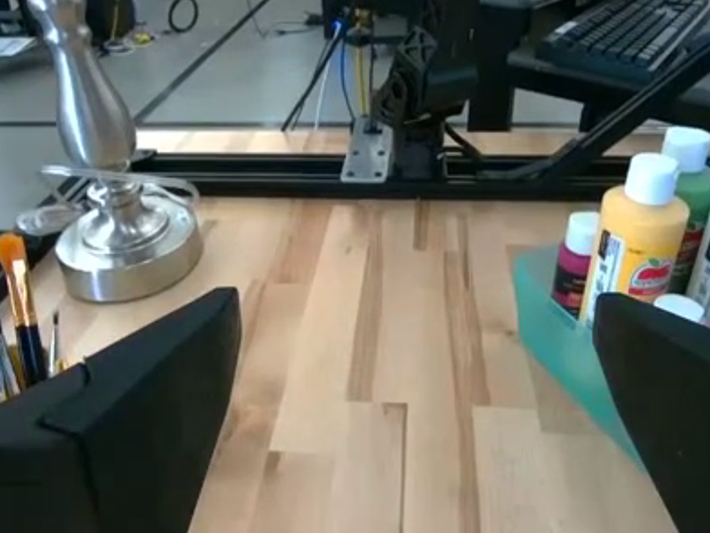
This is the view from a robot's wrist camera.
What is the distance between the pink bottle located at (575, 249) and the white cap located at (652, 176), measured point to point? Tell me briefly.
I get 8.9 centimeters.
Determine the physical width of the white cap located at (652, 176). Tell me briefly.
I'd put it at 2.7 centimeters.
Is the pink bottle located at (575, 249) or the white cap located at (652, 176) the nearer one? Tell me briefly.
I'd say the white cap.
